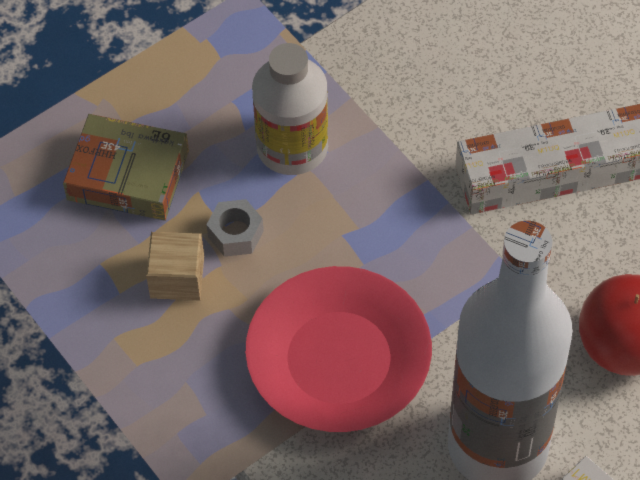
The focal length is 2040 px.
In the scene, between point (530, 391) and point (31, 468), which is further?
point (31, 468)

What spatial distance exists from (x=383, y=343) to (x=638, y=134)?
0.27m

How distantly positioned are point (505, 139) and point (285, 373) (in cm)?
25.9

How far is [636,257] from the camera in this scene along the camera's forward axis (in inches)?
63.32

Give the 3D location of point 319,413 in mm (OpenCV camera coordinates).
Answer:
(0, 130, 1530)

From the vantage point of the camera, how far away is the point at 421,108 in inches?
66.22

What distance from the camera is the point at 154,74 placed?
170.3 cm

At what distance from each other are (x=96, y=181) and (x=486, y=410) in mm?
398

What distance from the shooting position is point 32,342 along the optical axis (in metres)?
2.53

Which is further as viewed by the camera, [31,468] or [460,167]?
[31,468]

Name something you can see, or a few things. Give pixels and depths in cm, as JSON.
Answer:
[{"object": "box", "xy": [126, 167], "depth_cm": 162.4}, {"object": "bottle", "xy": [509, 365], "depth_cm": 134.4}]

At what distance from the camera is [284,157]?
162.9 centimetres

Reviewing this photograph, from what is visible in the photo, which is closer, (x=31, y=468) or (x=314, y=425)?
(x=314, y=425)

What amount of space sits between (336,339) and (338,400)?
5.2 cm

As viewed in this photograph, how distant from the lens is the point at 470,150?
1.61m

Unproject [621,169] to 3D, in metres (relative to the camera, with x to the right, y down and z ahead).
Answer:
(0.240, -0.056, 1.623)

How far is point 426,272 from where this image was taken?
160.4 cm

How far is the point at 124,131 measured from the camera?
1642 millimetres
